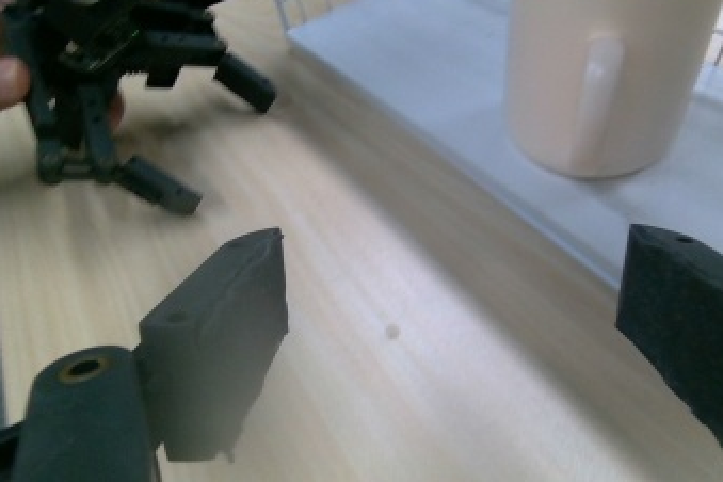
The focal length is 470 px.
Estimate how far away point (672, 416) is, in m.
0.163
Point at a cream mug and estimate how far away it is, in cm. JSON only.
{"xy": [611, 28], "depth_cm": 16.5}
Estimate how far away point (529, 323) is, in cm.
19.4
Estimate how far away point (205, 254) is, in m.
0.242
